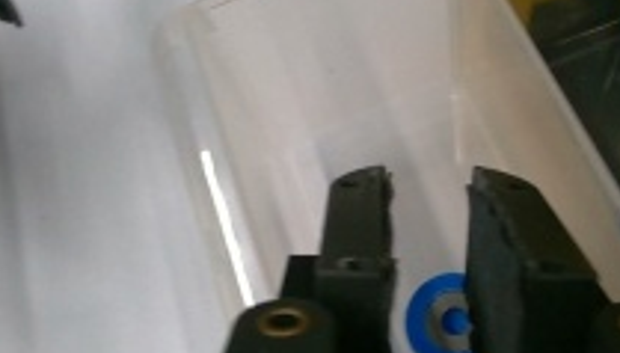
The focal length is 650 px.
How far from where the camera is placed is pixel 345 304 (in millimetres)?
74

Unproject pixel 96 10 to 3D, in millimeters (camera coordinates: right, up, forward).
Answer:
(-95, 74, 296)

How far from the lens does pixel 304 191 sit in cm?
24.2

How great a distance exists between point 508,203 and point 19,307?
0.210m

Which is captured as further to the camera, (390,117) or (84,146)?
(84,146)

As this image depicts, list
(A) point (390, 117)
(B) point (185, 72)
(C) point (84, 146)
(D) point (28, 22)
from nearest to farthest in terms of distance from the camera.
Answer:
(B) point (185, 72), (A) point (390, 117), (C) point (84, 146), (D) point (28, 22)

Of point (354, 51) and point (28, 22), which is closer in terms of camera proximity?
point (354, 51)

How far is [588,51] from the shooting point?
0.743 ft

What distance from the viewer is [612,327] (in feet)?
0.217

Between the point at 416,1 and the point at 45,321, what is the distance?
174 millimetres

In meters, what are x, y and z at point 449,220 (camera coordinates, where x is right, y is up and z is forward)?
(0.050, -0.016, 0.228)

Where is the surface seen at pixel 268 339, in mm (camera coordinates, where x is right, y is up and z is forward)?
(-4, -17, 67)

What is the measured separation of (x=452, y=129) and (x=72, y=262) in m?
0.151

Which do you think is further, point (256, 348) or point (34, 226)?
point (34, 226)

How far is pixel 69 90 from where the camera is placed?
28.2cm

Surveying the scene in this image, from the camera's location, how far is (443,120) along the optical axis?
24.3 cm

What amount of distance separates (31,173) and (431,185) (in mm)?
160

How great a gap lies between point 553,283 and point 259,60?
123 millimetres

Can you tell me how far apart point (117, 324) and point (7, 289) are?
0.047m

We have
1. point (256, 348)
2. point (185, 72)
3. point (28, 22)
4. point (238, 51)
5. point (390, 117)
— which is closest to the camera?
point (256, 348)

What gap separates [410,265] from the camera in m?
0.225

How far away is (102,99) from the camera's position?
0.277 metres

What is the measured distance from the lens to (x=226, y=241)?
0.381 feet
